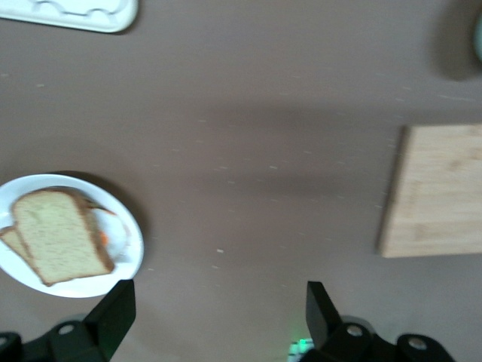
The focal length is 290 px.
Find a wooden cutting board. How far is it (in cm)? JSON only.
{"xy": [434, 210], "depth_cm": 47.9}
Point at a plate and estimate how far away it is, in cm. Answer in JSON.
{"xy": [93, 286], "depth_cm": 48.4}
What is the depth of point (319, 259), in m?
0.524
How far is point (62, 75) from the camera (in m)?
0.369
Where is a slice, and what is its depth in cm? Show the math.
Position in the image: (56, 225)
Edge pixels: (24, 247), (95, 224)
Apparent size = sqrt((95 - 24)^2 + (247 - 224)^2) = 75 px
Real size: about 10.7 cm
Distance from the camera = focal length * real size / apparent size = 290 * 10.7 / 75 = 41.4 cm
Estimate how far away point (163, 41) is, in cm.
36.0
